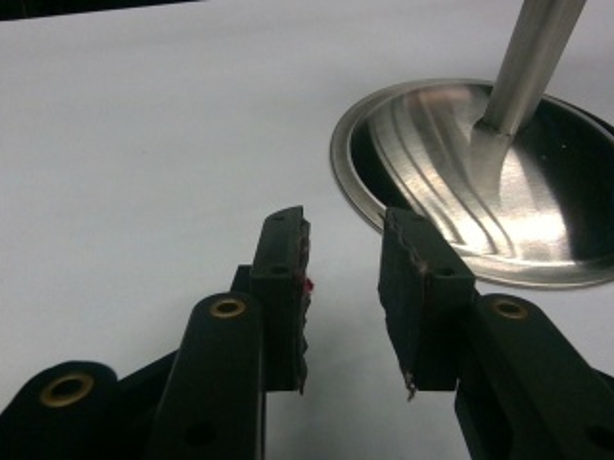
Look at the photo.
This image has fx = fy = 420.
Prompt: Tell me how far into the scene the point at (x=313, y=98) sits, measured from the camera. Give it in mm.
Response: 233

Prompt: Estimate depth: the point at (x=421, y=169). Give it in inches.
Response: 7.2

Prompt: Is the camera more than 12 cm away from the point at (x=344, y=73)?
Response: yes

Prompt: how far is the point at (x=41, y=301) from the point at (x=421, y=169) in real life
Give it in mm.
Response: 156

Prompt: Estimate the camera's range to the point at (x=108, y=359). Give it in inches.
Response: 5.0

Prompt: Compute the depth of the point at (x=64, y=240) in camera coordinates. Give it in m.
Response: 0.160

